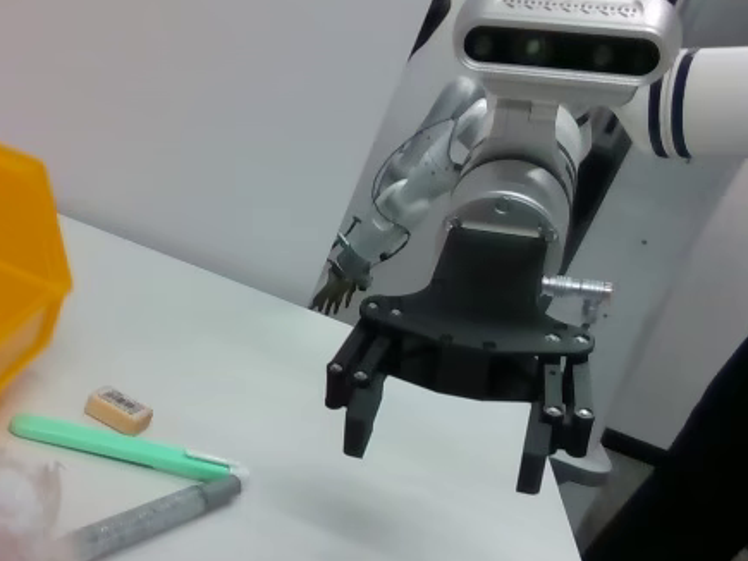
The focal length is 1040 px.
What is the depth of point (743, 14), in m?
1.85
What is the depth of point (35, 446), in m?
0.53
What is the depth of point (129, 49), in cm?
85.4
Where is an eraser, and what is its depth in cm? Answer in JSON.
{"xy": [110, 406], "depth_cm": 56.9}
